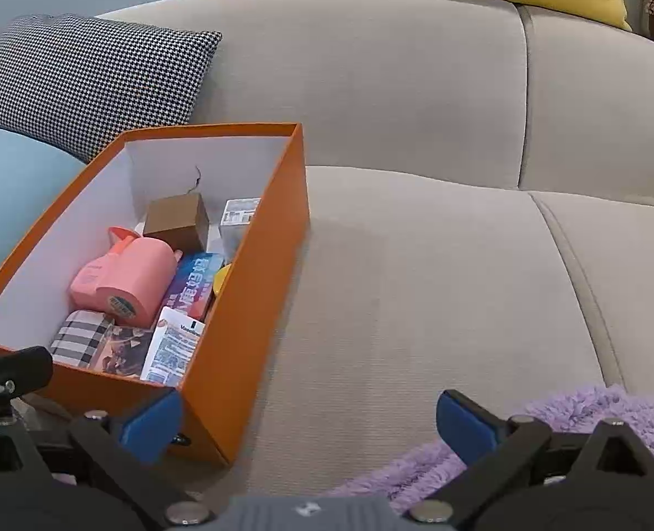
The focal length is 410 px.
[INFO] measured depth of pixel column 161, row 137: 0.444 m
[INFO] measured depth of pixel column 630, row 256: 0.471 m
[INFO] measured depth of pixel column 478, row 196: 0.584 m
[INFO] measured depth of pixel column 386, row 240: 0.494 m
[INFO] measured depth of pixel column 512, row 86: 0.592 m
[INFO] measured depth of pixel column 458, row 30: 0.574 m
